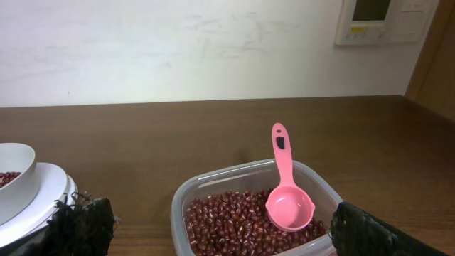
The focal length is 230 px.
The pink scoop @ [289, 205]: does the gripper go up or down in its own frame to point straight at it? Down
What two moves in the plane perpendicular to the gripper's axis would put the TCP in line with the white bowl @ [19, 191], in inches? Left 9 inches, down 4 inches
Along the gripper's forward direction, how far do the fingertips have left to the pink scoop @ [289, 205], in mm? 114 millimetres
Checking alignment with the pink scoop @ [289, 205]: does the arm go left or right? Right
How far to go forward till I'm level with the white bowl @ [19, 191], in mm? 121 millimetres
